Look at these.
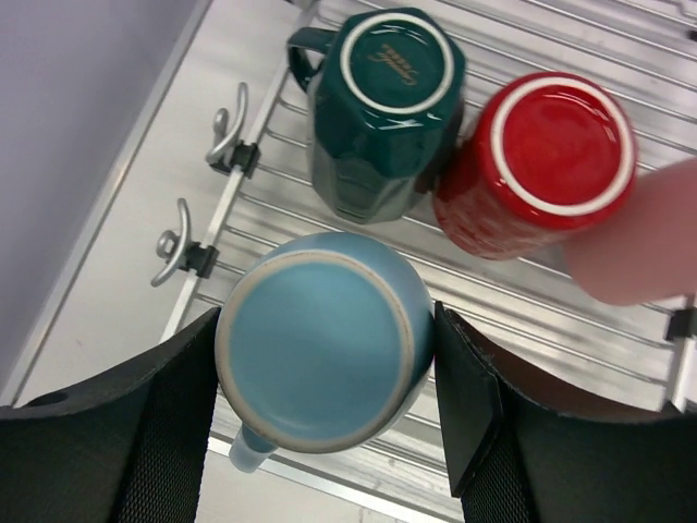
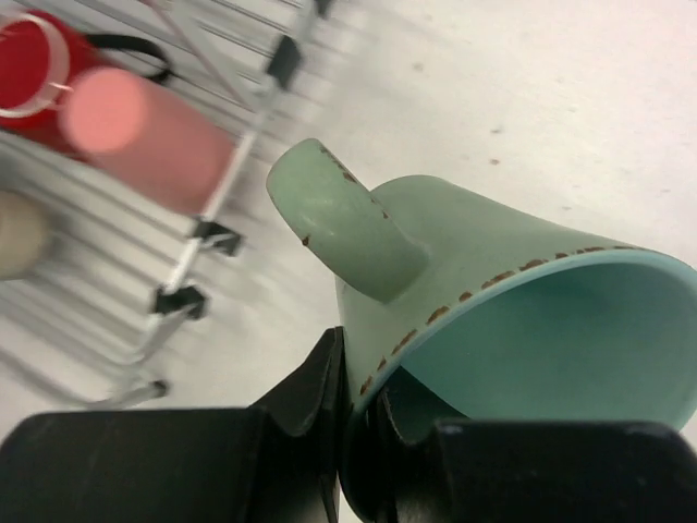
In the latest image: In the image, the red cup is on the left.
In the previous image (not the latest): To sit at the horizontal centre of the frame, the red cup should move left.
